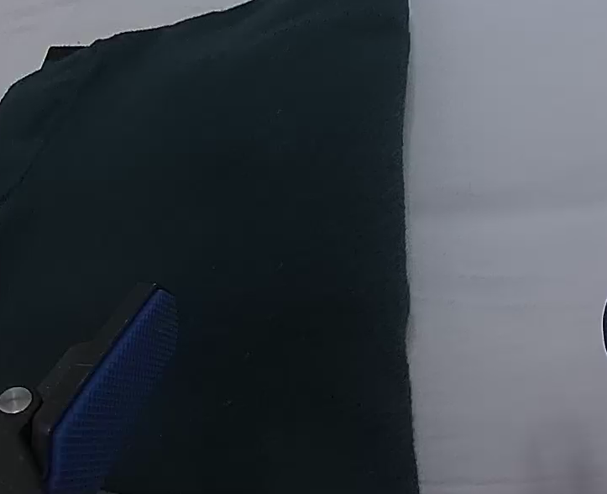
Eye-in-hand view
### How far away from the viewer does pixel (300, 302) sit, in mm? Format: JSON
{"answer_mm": 232}

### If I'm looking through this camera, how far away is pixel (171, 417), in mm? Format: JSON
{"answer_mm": 227}

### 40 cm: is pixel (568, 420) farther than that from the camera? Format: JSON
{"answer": false}

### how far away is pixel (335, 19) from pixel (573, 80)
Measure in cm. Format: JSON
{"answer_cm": 15.4}

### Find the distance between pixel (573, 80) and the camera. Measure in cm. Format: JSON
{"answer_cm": 27.8}

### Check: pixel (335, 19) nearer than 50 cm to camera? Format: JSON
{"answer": true}

